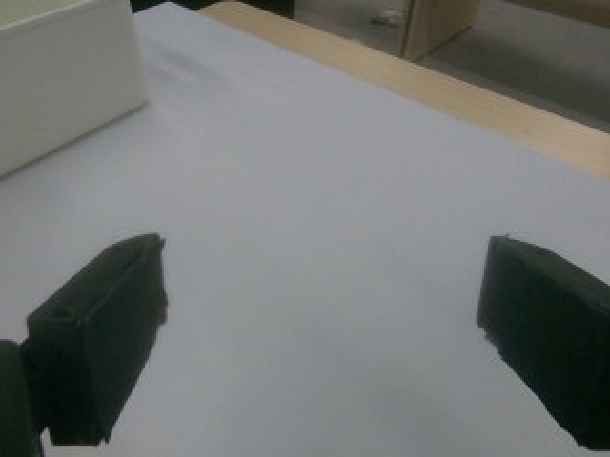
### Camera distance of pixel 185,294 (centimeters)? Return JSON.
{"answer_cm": 23.2}

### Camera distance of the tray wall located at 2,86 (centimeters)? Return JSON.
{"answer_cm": 25.9}

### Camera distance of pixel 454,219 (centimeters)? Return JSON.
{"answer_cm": 27.2}

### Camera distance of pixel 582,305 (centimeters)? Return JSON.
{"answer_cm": 7.0}

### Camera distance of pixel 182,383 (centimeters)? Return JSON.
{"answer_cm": 19.9}

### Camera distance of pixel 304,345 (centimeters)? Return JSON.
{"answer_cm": 21.3}

